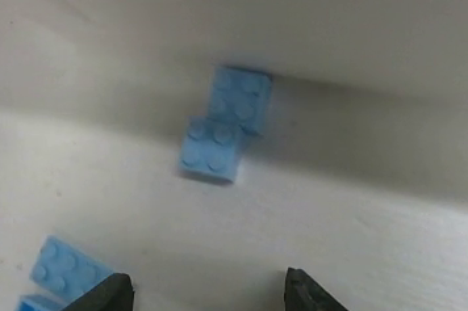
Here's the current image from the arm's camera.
Someone behind the camera has a finger on the blue lego at (210, 154). Should I tell them to slide it left or right to reach the light-blue lego at (63, 270)?
Answer: left
From the camera's view, which side of the light-blue lego at (63, 270), left or right, is nearer to the gripper?
Answer: right
